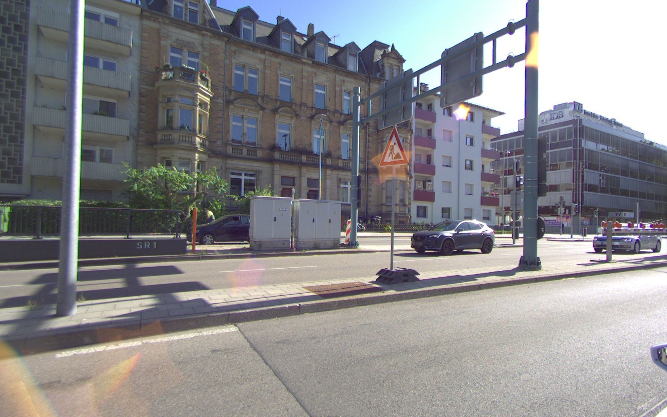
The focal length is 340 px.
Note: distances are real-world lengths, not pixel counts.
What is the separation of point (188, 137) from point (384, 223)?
1707cm

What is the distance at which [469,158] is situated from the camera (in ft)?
133

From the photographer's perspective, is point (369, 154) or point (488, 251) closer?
point (488, 251)

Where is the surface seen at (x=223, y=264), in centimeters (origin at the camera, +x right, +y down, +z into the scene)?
(-340, 157, 1034)

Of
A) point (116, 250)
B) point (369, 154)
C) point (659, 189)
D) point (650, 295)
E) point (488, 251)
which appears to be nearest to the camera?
point (650, 295)

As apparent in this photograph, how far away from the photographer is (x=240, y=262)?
11.1 meters

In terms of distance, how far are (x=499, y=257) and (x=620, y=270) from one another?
374cm

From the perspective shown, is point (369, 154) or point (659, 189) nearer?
point (369, 154)

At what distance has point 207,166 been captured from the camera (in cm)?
2517

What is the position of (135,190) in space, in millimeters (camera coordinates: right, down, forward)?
(-12114, -1167, 20671)

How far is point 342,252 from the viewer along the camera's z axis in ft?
47.7

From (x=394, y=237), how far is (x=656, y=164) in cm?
7278

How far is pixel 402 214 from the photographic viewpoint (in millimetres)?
32190

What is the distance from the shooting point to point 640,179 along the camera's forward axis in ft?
207

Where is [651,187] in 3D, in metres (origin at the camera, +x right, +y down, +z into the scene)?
(60.48, -4.39, 65.51)

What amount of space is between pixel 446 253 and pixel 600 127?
57224 millimetres

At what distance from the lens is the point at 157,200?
68.1 ft

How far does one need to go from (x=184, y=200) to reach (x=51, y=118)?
833 centimetres

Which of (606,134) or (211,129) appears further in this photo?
(606,134)

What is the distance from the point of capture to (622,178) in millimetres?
59152

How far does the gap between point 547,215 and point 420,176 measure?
31.0m

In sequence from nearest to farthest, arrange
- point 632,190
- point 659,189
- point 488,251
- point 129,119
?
point 488,251 < point 129,119 < point 632,190 < point 659,189

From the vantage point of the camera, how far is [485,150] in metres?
41.3
